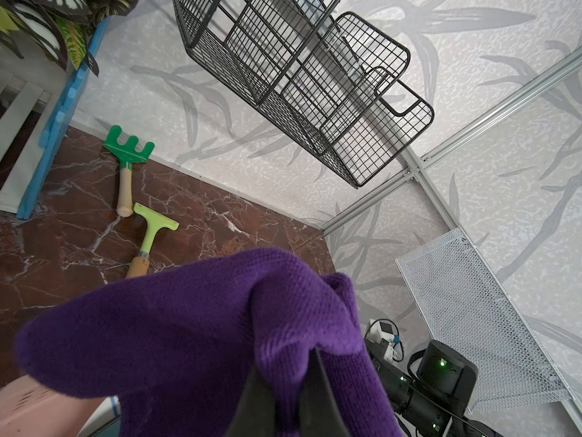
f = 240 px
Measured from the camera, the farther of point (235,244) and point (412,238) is point (412,238).
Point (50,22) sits 19.4 centimeters from the camera.
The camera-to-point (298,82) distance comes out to 44.9 centimeters.
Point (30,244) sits 28.8 centimeters from the camera.
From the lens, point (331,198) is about 85.7 centimeters away.
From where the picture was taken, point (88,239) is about 33.7 centimeters away.
